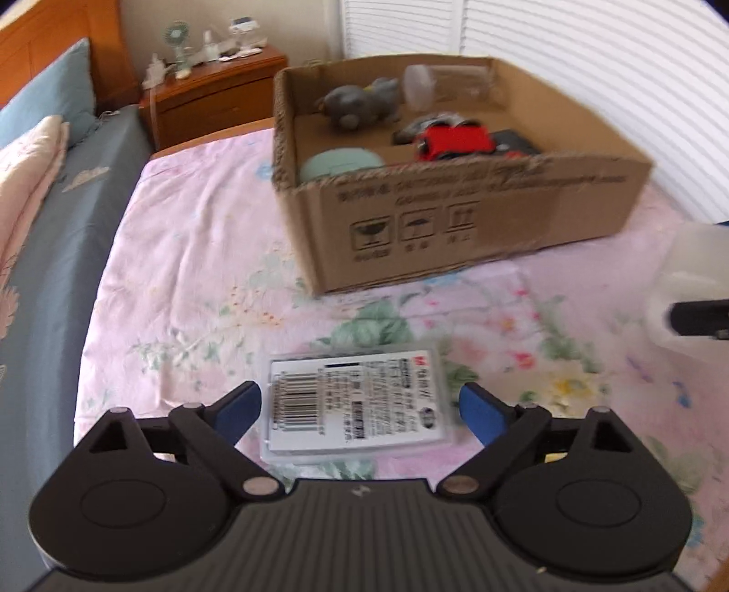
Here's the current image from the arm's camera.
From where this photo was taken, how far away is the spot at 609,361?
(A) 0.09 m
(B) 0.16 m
(B)
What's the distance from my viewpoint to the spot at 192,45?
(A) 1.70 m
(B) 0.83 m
(B)
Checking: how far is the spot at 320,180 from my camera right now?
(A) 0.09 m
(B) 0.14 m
(B)
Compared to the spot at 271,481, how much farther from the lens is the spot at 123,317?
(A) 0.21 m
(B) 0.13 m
(B)
